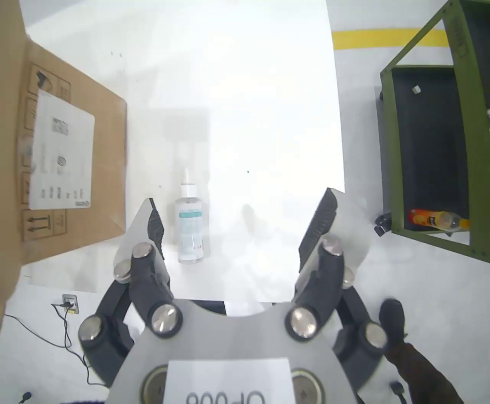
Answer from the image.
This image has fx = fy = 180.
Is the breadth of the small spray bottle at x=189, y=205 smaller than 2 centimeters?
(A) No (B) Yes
(A) No

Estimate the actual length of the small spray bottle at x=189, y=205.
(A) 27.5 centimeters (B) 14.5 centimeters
(B) 14.5 centimeters

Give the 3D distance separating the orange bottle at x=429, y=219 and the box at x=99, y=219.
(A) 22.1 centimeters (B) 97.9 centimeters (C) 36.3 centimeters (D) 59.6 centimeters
(B) 97.9 centimeters

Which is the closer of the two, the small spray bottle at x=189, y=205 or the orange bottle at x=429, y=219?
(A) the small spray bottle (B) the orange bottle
(A) the small spray bottle

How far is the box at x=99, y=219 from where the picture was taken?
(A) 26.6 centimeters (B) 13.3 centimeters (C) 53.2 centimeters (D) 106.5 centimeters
(A) 26.6 centimeters

